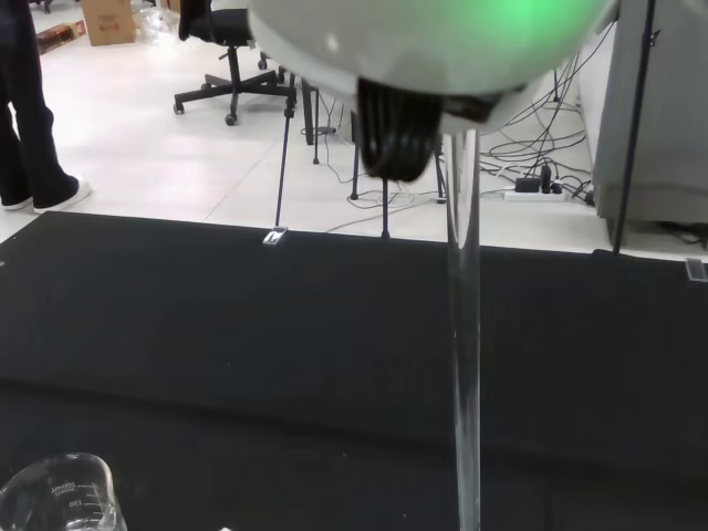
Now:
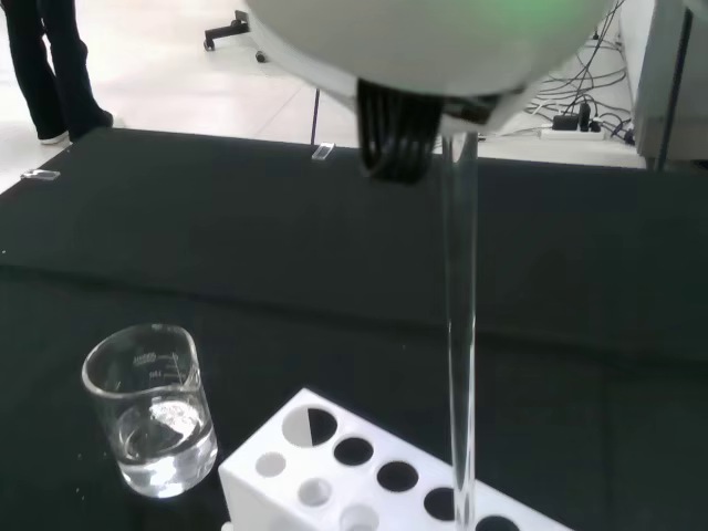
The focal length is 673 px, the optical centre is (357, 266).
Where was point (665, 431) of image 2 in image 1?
out of view
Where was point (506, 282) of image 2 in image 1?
[452, 380]
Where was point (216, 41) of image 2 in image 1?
[185, 105]
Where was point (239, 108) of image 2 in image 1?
[207, 171]
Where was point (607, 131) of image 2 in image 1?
[568, 192]
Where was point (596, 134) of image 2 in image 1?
[558, 195]
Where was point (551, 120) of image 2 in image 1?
[514, 182]
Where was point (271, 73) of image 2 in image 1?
[240, 136]
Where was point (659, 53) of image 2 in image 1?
[615, 119]
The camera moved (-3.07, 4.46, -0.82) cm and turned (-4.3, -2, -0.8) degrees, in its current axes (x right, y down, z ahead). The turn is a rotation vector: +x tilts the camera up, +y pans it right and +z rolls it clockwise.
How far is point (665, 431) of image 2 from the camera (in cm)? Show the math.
In image 1: out of view, so can't triangulate
Estimated depth ≈ 47.8 cm
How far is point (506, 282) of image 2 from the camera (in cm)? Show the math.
In image 1: (452, 380)
Lens distortion: small
With the camera's turn undone = (452, 380) rotated by (4.3, 2, 0.8) degrees = (474, 331)
Disparity in y = 331 - 282 = 49 px
Pixels from centre = 331 - 266 = 65 px
Depth = (focal length × move down - pixels from centre × move ahead) / disparity = (673 × 4.46 - 65 × (-0.82)) / 49 = (3001.58 - (-53.3)) / 49 = 3054.88 / 49 = 62.3 cm
